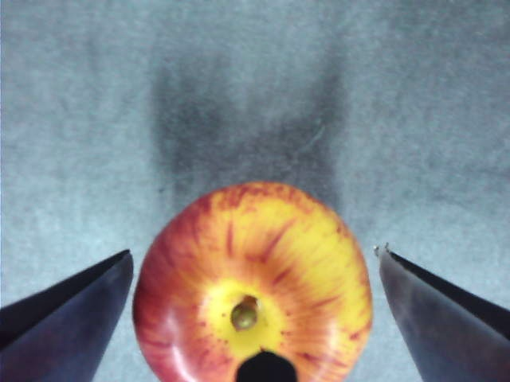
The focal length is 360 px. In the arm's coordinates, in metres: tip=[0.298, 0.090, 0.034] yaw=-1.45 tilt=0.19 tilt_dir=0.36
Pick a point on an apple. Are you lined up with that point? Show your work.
Apple: pixel (253, 278)
Where the gripper would land: (261, 259)
Gap right in the picture ~ -0.001 m
Gap up in the picture ~ 0.009 m (measured in the arm's xy plane; from this camera angle, the point appears below the landing spot)
Picture right, in the arm's axes = (cos(yaw), sin(yaw)) = (cos(-1.45), sin(-1.45)) = (0.121, -0.993)
Picture up, in the arm's axes = (-sin(yaw), cos(yaw)) = (0.993, 0.121)
Move = gap right * picture right + gap up * picture up = -0.001 * (0.121, -0.993) + 0.009 * (0.993, 0.121) = (0.009, 0.002) m
Target = tip + move = (0.298, 0.090) + (0.009, 0.002) = (0.307, 0.092) m
Distance to move = sqrt(0.009**2 + 0.002**2) = 0.009 m
Lined up (within 0.02 m)? 0.009 < 0.02, so yes
